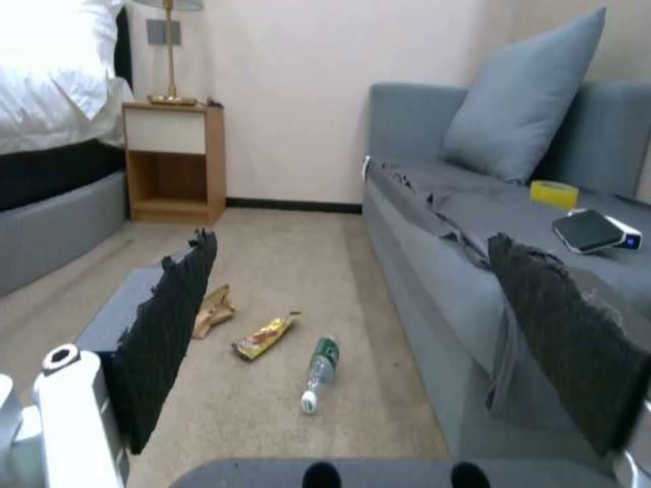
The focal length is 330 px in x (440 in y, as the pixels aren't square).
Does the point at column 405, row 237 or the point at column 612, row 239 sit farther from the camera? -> the point at column 405, row 237
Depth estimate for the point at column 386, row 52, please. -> approximately 1.85 metres
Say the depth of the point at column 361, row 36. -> approximately 1.83 metres
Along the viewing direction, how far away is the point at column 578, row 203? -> approximately 0.96 metres
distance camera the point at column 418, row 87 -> approximately 1.77 metres
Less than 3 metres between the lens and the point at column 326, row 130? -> yep
